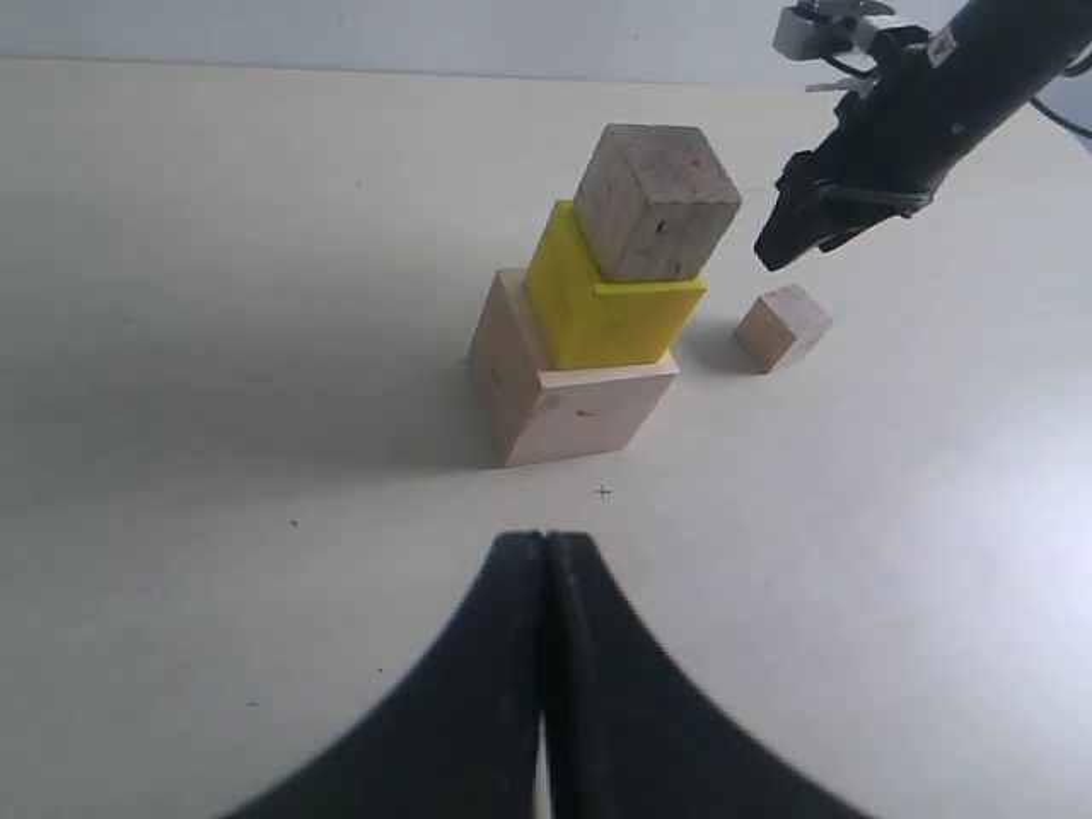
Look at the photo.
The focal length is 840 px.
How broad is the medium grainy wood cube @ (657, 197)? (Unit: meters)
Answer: That'd be about 0.076 m.
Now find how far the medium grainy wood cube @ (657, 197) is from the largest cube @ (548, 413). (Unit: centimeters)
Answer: Around 13.3 cm.
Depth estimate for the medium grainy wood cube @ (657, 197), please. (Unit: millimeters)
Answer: The medium grainy wood cube @ (657, 197) sits about 345 mm away.
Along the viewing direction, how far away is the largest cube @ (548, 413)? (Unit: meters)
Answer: 0.429 m.
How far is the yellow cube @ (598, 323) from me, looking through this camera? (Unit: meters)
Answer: It's 0.392 m away.
